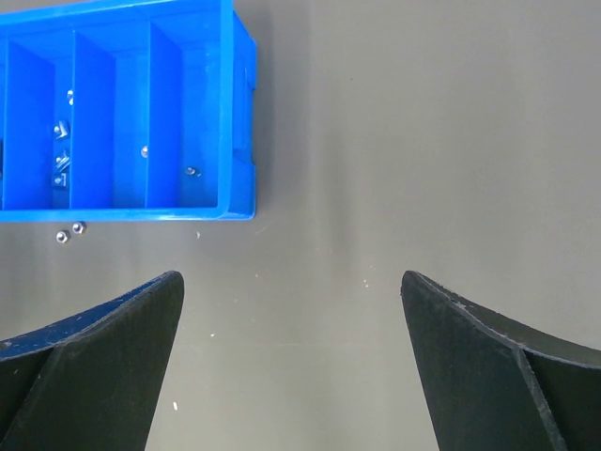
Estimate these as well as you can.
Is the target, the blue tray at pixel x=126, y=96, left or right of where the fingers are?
left
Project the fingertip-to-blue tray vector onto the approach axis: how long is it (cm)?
approximately 29.7 cm
